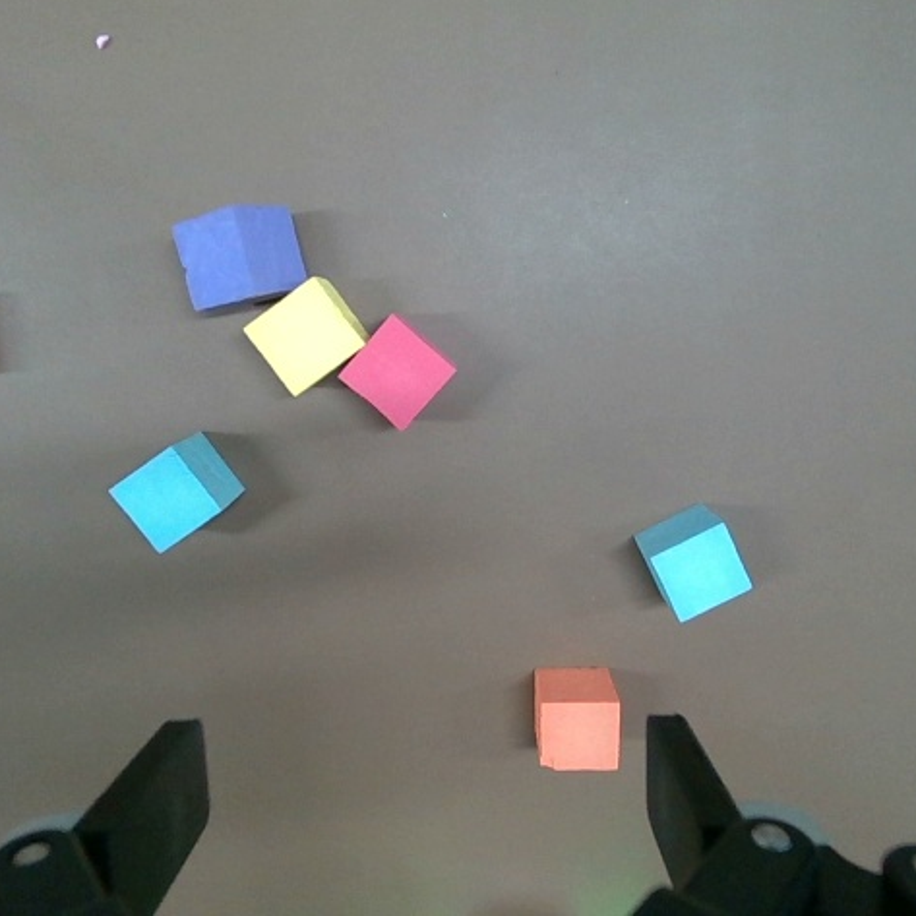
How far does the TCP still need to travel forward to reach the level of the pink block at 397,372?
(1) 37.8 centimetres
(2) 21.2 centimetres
1
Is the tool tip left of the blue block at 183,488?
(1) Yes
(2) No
2
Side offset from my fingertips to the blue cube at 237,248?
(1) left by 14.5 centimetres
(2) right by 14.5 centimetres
1
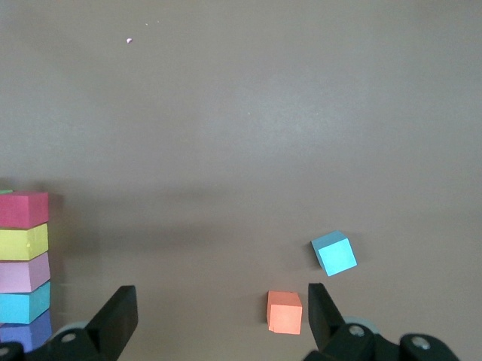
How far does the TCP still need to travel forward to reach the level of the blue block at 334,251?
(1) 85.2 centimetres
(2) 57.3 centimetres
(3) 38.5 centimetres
3
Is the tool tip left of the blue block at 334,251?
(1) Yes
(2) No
1
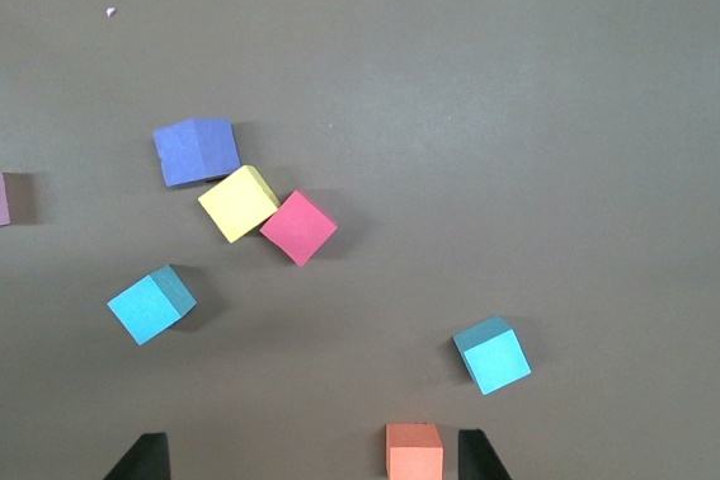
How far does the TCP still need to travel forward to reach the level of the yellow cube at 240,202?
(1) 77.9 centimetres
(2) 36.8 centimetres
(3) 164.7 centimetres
2
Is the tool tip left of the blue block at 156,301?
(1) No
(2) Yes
1
